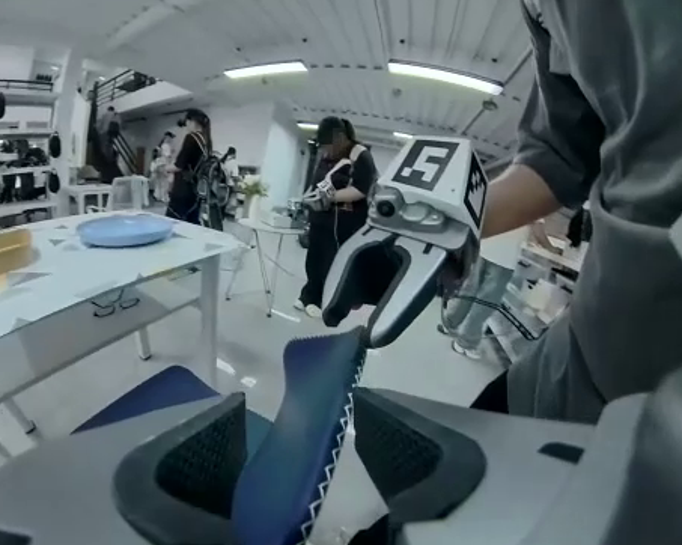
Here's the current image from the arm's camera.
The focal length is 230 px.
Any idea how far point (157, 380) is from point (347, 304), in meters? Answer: 0.66 m
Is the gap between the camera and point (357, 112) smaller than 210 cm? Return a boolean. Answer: False
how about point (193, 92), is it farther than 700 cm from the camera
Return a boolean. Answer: False
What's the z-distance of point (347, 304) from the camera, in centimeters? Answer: 21 cm
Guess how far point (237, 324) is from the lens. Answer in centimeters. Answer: 145 cm
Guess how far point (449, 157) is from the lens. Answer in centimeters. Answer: 17 cm
